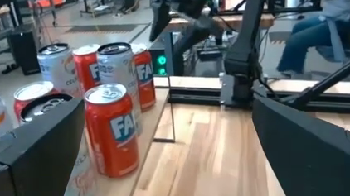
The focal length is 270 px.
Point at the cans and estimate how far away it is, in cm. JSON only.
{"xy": [113, 129], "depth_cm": 33.7}
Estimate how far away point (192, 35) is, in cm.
51.5
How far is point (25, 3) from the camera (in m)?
3.611
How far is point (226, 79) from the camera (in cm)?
88.3
